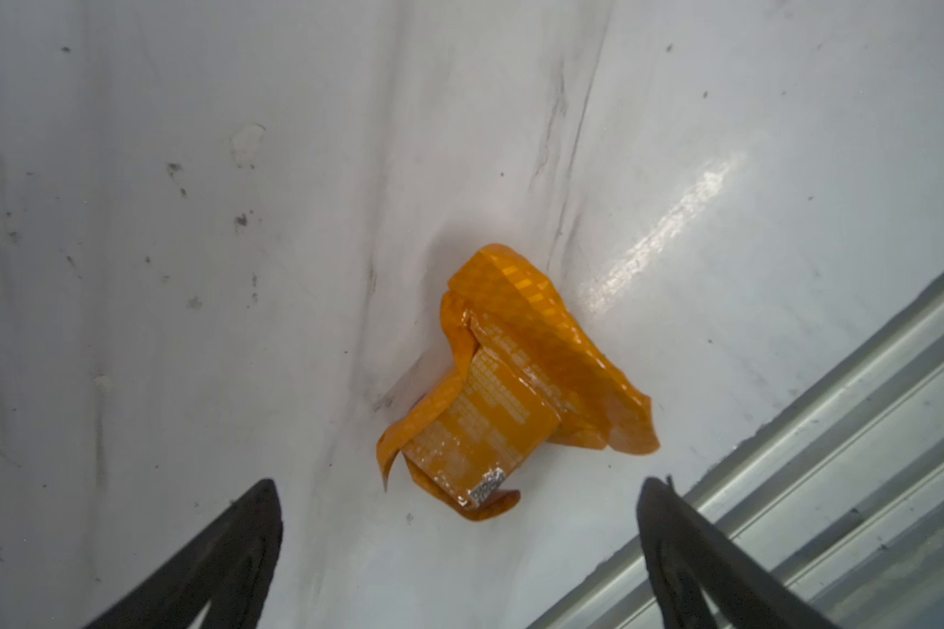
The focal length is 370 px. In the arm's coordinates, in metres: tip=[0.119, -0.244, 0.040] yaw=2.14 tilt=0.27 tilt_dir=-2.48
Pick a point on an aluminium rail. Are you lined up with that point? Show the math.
Aluminium rail: at (850, 455)
Going straight down, the gripper lands at: (462, 474)
Offset right in the picture ≈ 0.131 m
Offset up in the picture ≈ -0.008 m (as if seen from straight overhead; perspective puts the point's pixel above the landing spot)
Picture right, in the arm's axes = (cos(yaw), sin(yaw)) = (cos(2.14), sin(2.14)) = (-0.539, 0.842)
Picture up, in the arm's axes = (-sin(yaw), cos(yaw)) = (-0.842, -0.539)
Move = offset right × picture right + offset up × picture up = 0.131 × (-0.539, 0.842) + (-0.008) × (-0.842, -0.539) = (-0.064, 0.115) m
Goal = tip + move = (0.119, -0.244) + (-0.064, 0.115) = (0.055, -0.129) m
Distance to move = √((-0.064)² + 0.115²) = 0.132 m
Lined up (within 0.02 m)? 0.132 ≥ 0.02, so no
